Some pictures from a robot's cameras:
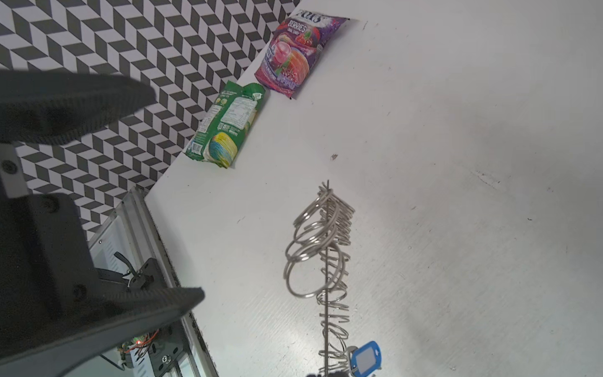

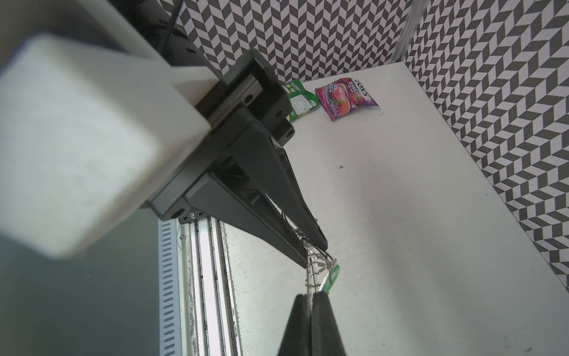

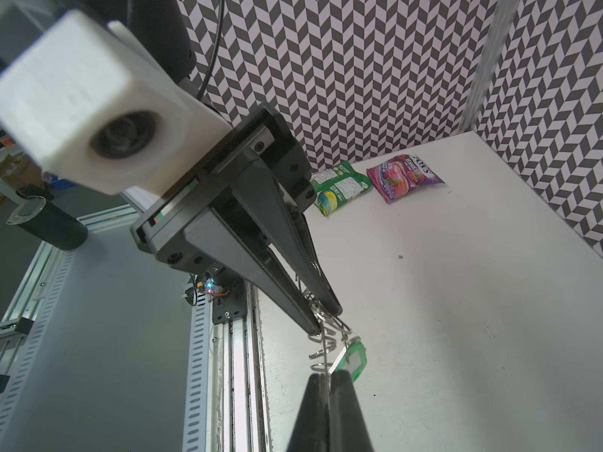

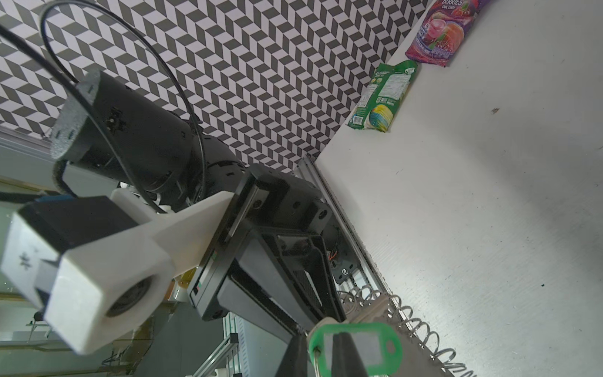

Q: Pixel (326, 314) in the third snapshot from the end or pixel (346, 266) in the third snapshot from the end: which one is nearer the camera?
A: pixel (326, 314) in the third snapshot from the end
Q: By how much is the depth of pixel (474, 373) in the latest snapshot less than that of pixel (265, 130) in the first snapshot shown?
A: 199 millimeters
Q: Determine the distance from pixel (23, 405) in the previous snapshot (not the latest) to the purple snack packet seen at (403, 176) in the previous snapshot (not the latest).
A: 914 millimeters
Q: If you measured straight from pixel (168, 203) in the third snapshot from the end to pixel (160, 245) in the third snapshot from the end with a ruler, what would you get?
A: 434 millimeters
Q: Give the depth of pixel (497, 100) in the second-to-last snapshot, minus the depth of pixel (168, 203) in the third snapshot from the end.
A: 525 millimeters
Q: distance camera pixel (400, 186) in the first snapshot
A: 348 millimeters
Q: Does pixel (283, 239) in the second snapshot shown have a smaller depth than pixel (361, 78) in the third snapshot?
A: yes
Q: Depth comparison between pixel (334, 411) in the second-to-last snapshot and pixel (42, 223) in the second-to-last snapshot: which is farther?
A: pixel (42, 223) in the second-to-last snapshot
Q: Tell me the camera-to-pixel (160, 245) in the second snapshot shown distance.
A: 444 millimeters
